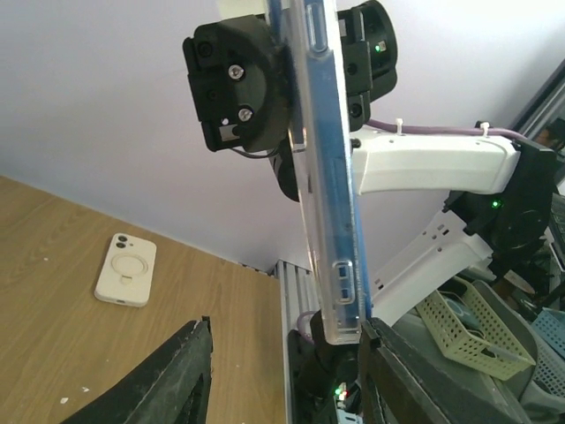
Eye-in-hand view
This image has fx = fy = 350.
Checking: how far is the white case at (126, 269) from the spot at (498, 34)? About 73.4 cm.
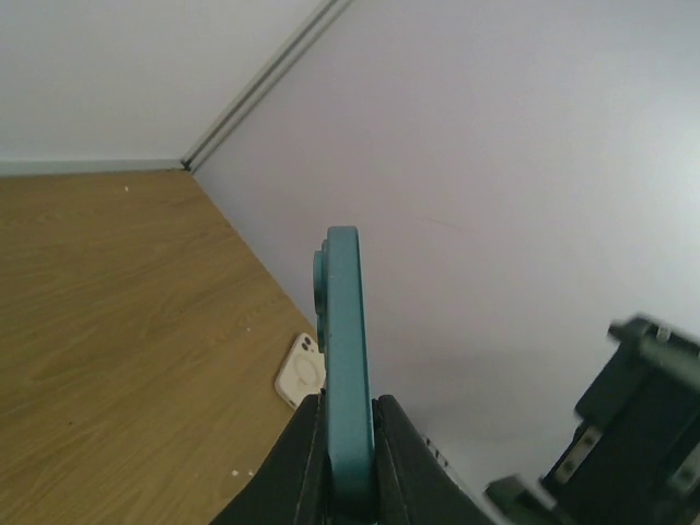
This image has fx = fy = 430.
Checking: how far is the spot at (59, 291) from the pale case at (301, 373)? About 35.2 cm.
